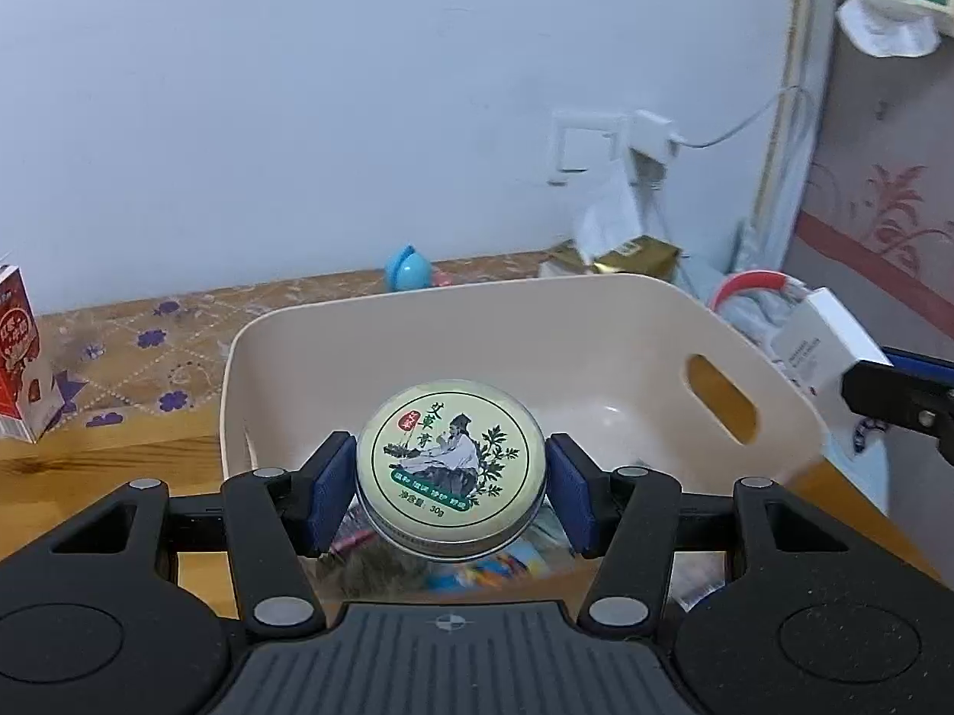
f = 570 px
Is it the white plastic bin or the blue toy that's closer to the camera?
The white plastic bin, it seems.
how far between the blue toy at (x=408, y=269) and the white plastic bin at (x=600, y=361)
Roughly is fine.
Around 19 cm.
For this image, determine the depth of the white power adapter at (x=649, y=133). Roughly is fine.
It's roughly 63 cm from the lens.
